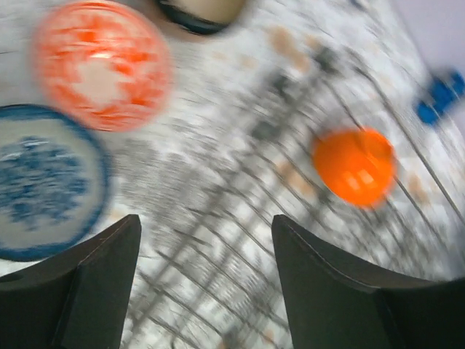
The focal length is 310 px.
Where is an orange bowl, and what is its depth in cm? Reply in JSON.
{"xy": [102, 65], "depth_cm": 31.0}
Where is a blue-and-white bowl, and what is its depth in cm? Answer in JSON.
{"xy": [23, 186], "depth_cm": 27.1}
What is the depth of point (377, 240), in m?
0.513
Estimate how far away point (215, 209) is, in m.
0.382
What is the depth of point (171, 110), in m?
0.358
